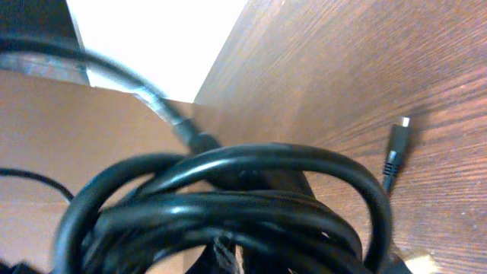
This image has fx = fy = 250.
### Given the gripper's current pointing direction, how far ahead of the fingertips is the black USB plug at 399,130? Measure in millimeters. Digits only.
101

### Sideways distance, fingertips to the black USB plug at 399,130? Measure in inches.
right by 4.7

